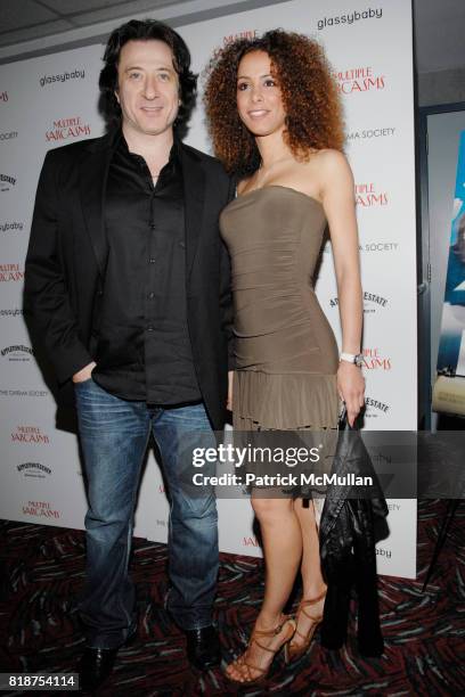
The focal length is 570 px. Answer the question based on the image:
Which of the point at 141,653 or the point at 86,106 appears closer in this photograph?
the point at 141,653

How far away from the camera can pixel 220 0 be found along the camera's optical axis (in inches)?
110

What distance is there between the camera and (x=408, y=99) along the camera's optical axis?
238cm

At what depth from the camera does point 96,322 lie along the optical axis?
6.39ft

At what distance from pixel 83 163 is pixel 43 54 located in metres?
1.65

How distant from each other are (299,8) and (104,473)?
7.00ft

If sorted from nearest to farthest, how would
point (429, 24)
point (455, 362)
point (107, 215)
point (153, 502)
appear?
1. point (107, 215)
2. point (455, 362)
3. point (153, 502)
4. point (429, 24)

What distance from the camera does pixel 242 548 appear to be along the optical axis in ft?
9.46

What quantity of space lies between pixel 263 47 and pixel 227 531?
2.19 m

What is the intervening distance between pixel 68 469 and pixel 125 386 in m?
1.52

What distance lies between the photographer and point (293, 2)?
2512 millimetres

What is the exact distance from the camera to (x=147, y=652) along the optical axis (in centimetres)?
210

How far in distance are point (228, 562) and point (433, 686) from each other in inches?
45.9

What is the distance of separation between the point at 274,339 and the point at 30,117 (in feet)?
6.77

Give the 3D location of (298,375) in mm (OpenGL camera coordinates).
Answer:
(211, -86, -1839)

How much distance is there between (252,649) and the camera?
1960 mm

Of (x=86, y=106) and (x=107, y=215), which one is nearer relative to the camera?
(x=107, y=215)

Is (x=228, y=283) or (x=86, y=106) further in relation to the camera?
(x=86, y=106)

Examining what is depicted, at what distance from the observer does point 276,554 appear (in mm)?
1902

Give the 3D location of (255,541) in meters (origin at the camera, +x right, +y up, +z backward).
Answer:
(0.12, -0.96, -2.84)

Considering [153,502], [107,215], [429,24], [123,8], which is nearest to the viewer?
[107,215]

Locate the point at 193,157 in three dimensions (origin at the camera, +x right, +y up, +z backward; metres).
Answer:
(-0.14, 0.68, -2.03)

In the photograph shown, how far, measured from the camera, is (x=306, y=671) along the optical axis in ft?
6.46
